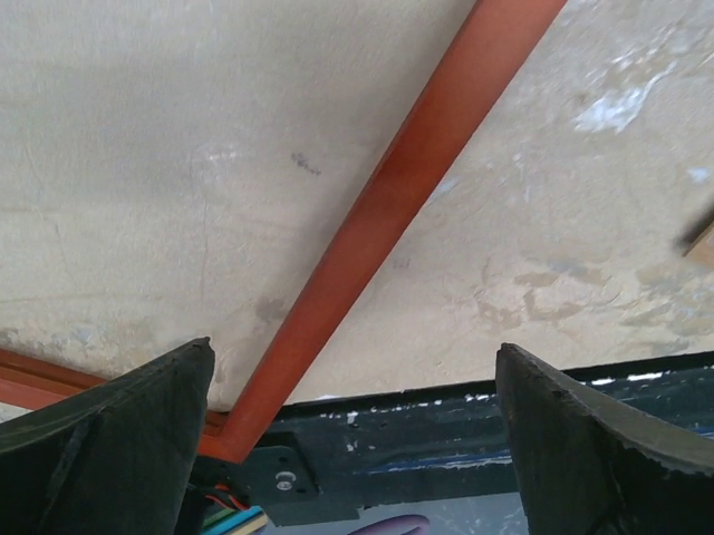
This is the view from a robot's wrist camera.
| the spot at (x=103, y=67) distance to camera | 16 centimetres |
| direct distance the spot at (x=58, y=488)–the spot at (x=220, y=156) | 13 centimetres |
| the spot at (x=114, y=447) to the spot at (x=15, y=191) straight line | 15 centimetres |
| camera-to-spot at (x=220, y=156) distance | 18 centimetres |
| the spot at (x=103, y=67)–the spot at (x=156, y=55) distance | 2 centimetres |
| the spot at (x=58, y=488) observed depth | 8 centimetres |
